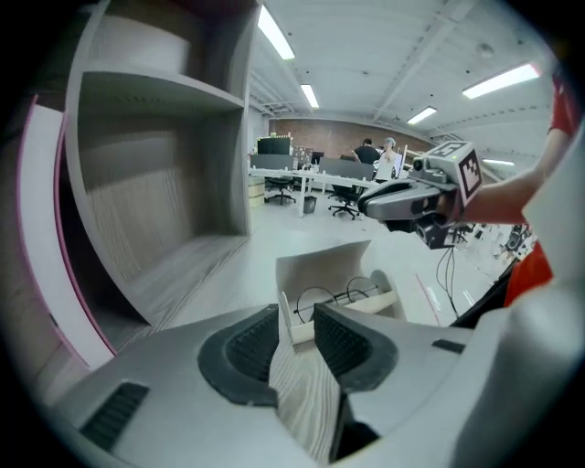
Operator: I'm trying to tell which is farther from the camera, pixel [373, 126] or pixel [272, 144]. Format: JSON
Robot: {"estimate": "pixel [373, 126]"}
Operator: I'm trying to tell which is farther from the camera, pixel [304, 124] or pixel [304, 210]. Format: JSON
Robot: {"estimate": "pixel [304, 124]"}
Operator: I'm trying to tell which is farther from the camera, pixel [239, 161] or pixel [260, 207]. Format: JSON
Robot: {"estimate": "pixel [260, 207]"}
